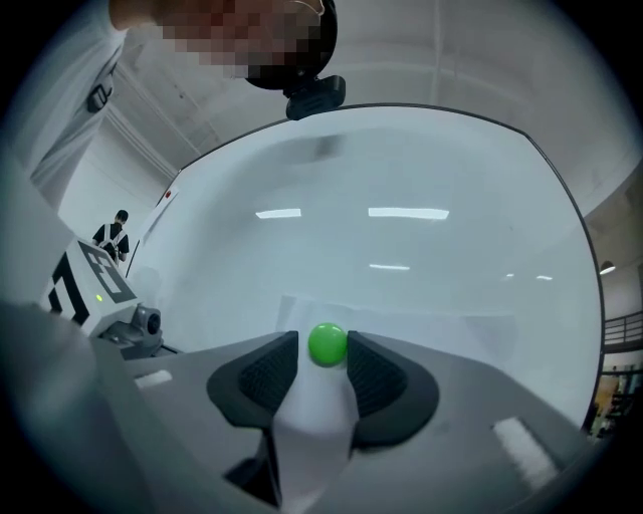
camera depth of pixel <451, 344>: 8.0cm
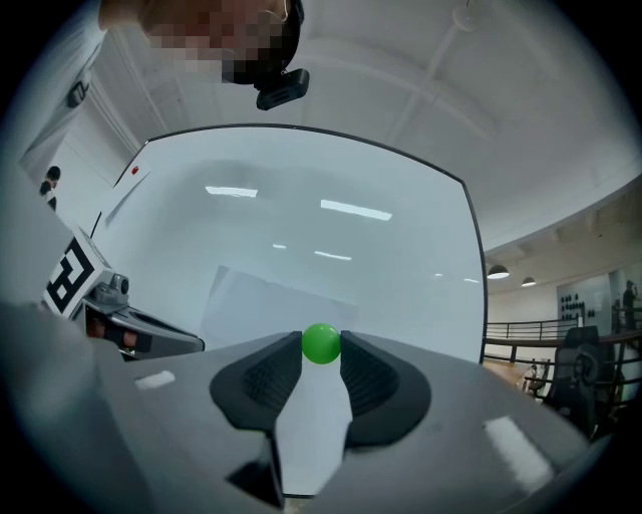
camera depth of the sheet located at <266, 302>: 20.5cm
